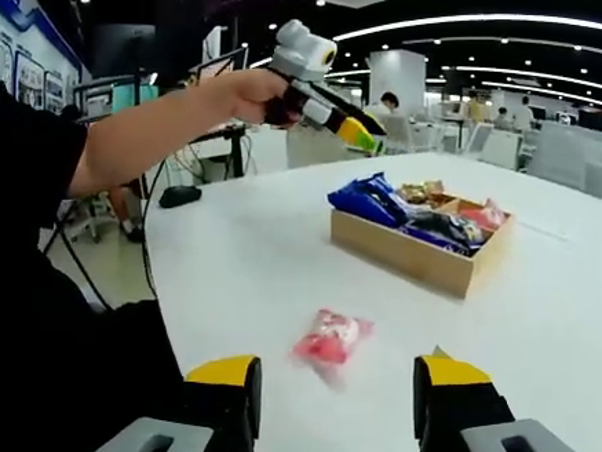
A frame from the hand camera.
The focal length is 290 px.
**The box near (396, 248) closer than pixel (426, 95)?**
yes

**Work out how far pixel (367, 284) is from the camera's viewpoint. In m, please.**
0.303

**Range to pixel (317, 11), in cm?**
391.1

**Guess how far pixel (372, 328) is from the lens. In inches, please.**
9.4

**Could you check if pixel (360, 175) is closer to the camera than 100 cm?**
yes

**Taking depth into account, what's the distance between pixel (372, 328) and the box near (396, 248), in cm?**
11.4

